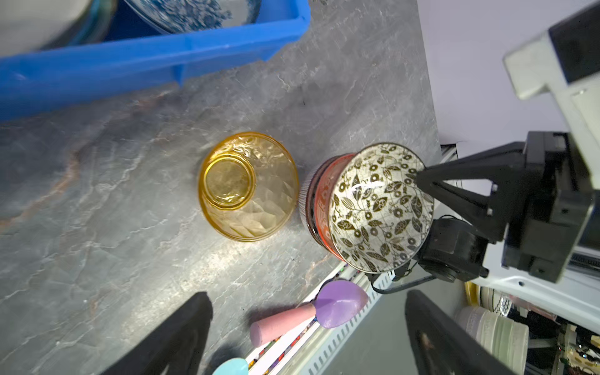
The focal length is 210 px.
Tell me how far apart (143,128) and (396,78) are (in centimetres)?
41.9

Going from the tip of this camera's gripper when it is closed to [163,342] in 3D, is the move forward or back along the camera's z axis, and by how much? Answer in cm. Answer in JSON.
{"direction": "back", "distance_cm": 2.8}

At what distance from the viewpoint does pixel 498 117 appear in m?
0.448

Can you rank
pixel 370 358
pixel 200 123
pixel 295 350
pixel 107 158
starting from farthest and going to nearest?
pixel 370 358 → pixel 295 350 → pixel 200 123 → pixel 107 158

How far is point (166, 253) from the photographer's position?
21.9cm

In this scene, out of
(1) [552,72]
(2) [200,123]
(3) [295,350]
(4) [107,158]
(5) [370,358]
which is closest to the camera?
(1) [552,72]

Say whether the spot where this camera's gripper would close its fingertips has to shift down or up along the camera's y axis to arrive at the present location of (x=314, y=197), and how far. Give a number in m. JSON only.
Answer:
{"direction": "up", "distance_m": 0.038}

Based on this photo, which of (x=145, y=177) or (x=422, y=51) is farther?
(x=422, y=51)

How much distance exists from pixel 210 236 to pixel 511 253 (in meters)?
0.272

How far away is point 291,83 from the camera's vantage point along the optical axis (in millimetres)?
288

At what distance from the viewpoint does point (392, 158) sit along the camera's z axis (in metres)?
0.219

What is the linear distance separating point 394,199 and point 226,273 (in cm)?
21.6

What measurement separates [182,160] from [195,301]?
174 mm

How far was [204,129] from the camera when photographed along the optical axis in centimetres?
23.2

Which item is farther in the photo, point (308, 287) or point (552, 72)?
point (308, 287)

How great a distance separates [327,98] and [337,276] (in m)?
0.275

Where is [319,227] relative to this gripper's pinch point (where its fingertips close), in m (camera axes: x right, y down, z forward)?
(0.017, -0.010, 0.123)

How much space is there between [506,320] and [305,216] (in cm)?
69.0

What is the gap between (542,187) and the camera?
0.145 metres

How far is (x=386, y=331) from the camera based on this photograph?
44.5 centimetres

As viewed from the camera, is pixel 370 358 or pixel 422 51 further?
pixel 422 51

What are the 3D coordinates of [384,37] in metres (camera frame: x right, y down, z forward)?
(0.146, -0.251, 0.387)

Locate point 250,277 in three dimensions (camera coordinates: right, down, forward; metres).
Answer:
(-0.069, 0.112, 0.272)

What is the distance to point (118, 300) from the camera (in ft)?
0.657

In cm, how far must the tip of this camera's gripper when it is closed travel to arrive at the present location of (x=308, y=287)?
25.0

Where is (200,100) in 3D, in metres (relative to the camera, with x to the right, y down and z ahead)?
(-0.112, -0.084, 0.229)

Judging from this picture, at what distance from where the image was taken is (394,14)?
0.399m
